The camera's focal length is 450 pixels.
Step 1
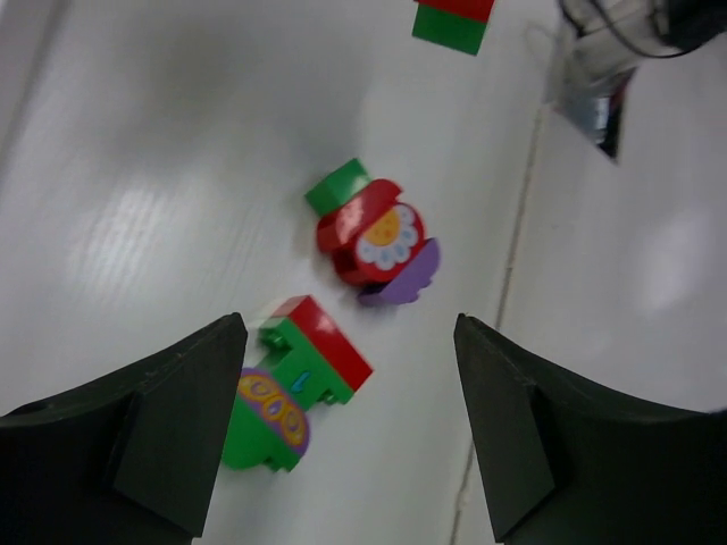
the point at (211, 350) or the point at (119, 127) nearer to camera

point at (211, 350)

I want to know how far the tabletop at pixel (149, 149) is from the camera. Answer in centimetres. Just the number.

25.1

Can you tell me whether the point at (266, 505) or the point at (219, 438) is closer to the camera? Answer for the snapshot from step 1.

point at (219, 438)

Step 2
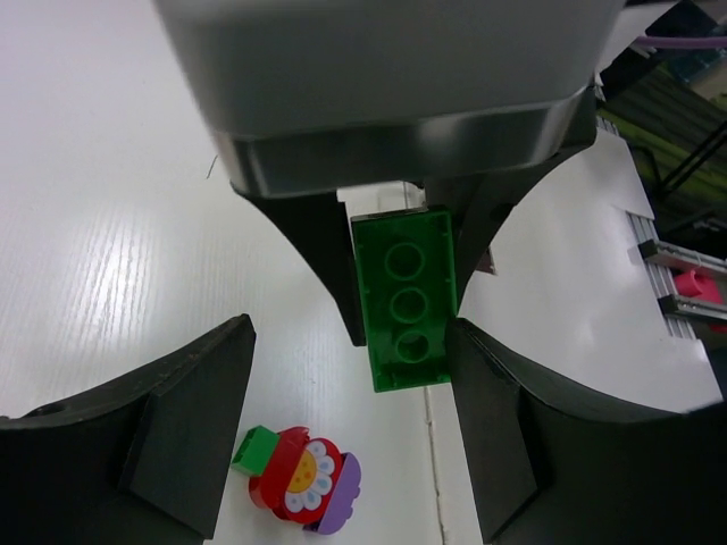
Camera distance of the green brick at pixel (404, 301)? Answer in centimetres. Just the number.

15.6

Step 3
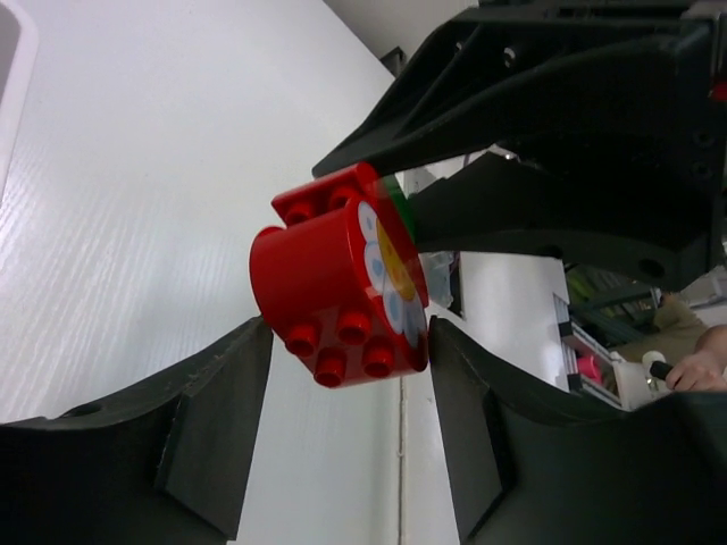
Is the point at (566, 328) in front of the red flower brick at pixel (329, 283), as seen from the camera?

No.

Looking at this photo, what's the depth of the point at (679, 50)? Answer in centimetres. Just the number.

9.3

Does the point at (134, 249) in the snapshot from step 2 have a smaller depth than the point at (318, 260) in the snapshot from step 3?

No.

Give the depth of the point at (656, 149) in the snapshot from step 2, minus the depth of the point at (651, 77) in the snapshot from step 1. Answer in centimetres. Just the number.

265.6

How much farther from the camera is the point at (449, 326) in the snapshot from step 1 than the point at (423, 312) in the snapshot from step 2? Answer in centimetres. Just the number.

19.6

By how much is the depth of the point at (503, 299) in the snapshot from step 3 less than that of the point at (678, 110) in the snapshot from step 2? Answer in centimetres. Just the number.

310.8

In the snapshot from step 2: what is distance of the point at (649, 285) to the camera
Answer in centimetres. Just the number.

76.9

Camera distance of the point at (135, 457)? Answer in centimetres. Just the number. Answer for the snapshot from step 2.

7.6

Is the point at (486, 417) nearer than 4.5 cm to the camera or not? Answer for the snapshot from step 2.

No.

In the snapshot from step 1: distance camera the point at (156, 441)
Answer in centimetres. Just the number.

9.0

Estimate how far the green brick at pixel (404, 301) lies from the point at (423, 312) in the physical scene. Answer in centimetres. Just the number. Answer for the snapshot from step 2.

0.7

